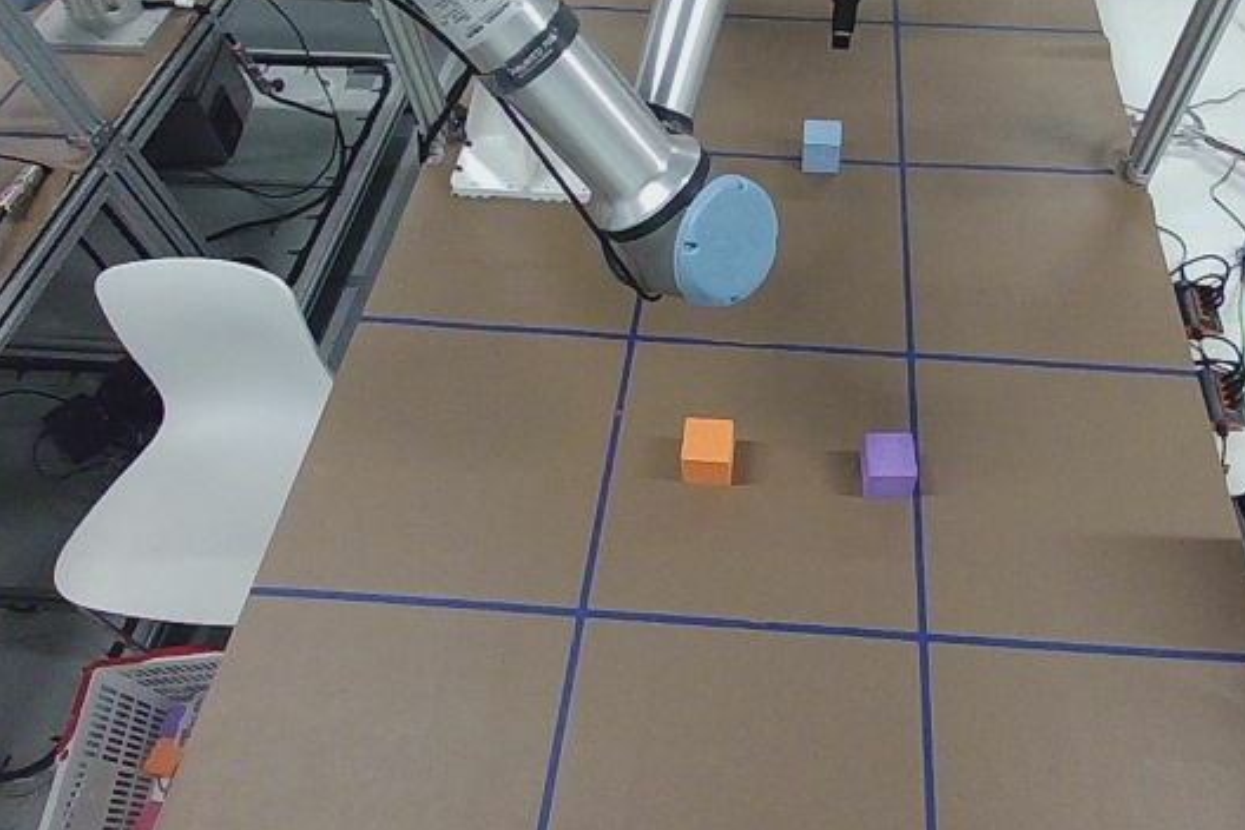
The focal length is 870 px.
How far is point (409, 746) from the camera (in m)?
0.934
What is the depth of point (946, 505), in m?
1.096
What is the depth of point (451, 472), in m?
1.123
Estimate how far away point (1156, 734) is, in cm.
94.0
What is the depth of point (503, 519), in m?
1.086
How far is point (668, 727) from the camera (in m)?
0.947
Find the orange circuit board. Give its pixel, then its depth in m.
(1224, 390), 1.276 m
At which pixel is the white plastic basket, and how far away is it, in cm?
(128, 720), 166.0 cm
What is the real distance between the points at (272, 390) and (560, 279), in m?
0.691
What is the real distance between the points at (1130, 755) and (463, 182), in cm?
122.1
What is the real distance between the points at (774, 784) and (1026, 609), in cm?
35.4
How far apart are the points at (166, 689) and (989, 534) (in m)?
1.624
